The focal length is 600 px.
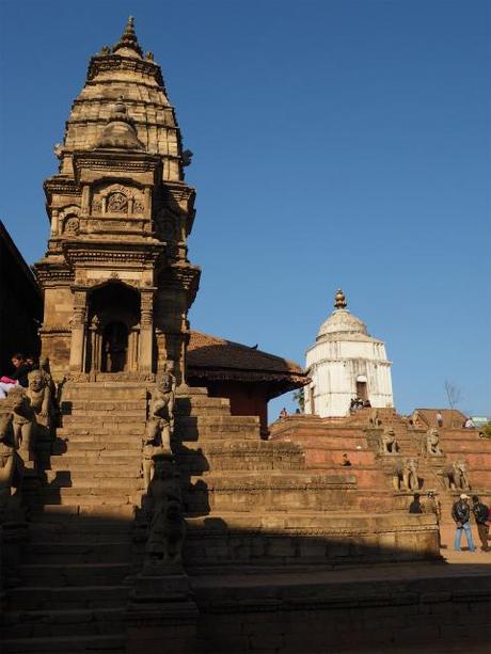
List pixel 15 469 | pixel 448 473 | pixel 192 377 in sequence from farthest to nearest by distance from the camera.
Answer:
pixel 192 377 > pixel 448 473 > pixel 15 469

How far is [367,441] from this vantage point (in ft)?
81.8

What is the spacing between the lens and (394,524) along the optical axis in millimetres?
11320

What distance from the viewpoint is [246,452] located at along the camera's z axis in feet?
45.4

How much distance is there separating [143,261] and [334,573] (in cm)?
1311

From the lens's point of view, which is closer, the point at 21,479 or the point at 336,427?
the point at 21,479

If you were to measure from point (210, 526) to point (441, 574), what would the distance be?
12.8 feet

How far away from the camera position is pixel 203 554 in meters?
10.5

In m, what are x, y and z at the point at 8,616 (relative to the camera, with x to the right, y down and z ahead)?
(-3.19, 3.88, 8.12)

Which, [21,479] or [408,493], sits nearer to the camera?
[21,479]

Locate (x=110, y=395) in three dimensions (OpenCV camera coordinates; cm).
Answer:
(-357, 181, 1599)

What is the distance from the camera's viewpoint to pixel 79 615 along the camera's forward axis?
322 inches

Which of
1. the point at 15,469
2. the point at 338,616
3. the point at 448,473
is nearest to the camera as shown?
the point at 338,616

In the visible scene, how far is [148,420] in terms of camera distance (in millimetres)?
13547

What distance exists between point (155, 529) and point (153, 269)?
13.2m

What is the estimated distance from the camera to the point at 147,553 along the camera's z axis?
823cm

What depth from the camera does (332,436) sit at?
24.8 m

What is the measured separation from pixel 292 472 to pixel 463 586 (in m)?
5.15

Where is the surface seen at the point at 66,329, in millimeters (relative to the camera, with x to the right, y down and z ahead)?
(-6521, 78, 22062)

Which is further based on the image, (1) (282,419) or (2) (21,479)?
(1) (282,419)

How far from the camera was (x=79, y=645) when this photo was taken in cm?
775

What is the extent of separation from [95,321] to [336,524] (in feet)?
43.0

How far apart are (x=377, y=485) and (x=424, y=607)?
11.9 m
